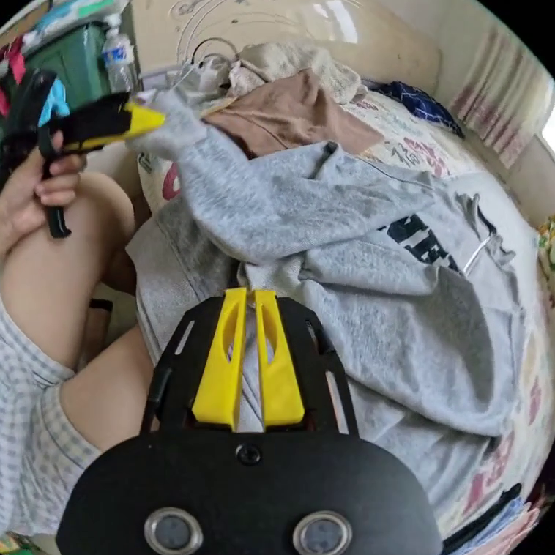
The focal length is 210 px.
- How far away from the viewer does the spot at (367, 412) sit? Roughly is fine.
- 7 inches
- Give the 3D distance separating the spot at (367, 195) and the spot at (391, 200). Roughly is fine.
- 2 inches
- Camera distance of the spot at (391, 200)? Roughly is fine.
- 13 inches
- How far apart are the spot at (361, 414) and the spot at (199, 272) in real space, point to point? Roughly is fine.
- 10 inches
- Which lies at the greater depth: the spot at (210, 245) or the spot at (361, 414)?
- the spot at (210, 245)
